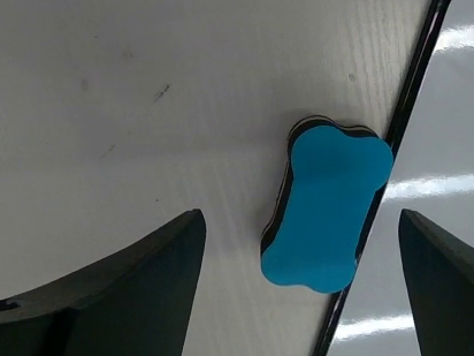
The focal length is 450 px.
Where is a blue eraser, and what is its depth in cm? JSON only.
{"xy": [339, 164], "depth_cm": 17.5}
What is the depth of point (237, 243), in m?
0.205
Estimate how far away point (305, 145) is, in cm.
17.1
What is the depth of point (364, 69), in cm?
18.4
